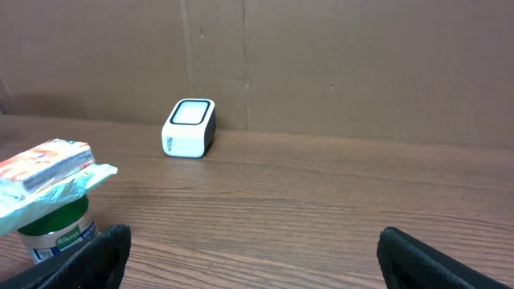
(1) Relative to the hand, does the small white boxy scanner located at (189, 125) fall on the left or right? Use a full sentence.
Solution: The small white boxy scanner located at (189, 125) lies to the gripper's left.
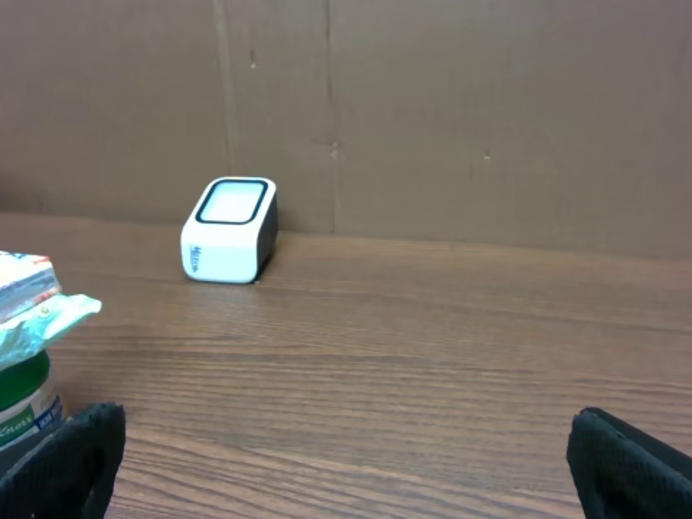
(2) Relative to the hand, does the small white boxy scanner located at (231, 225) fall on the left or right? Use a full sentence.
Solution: The small white boxy scanner located at (231, 225) lies to the gripper's left.
